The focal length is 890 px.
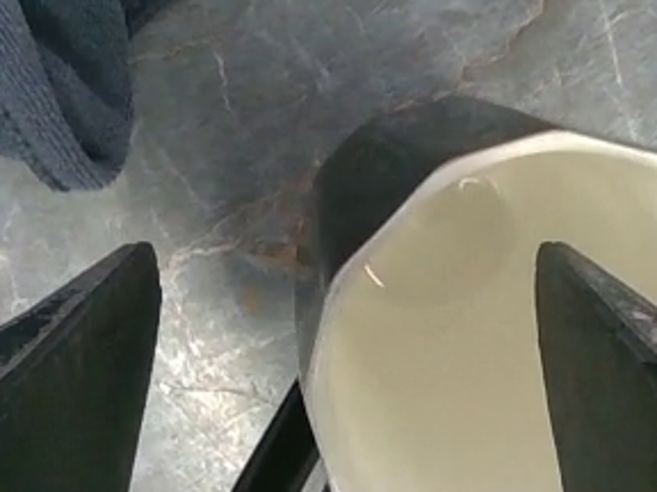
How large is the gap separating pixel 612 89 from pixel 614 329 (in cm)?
16.6

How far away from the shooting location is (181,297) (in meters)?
0.255

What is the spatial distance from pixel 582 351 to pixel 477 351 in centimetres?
11.0

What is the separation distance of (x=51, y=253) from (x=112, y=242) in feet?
0.055

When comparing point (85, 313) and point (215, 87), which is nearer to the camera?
point (85, 313)

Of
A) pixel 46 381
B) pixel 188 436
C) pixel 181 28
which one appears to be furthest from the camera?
pixel 188 436

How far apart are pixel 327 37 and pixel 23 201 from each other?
0.307ft

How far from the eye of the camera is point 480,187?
245 millimetres

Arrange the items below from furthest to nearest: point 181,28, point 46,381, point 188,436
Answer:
point 188,436, point 181,28, point 46,381

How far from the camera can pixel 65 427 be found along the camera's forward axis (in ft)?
0.342

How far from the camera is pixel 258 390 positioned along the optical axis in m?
0.265

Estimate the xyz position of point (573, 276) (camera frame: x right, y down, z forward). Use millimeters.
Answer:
(34, 4, 124)

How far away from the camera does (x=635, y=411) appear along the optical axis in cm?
9.6

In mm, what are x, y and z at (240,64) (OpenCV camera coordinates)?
(-24, -50, 240)

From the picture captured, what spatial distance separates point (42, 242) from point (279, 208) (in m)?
0.065

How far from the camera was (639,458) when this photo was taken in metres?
0.095

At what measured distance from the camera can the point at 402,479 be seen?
17.0cm

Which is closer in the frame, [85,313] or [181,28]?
[85,313]

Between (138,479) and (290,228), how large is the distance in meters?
0.086

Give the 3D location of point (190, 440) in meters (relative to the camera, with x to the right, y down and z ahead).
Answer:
(-0.040, 0.056, 0.267)

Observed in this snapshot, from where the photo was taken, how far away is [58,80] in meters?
0.211

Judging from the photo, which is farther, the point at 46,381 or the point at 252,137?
the point at 252,137

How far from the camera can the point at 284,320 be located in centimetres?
26.0
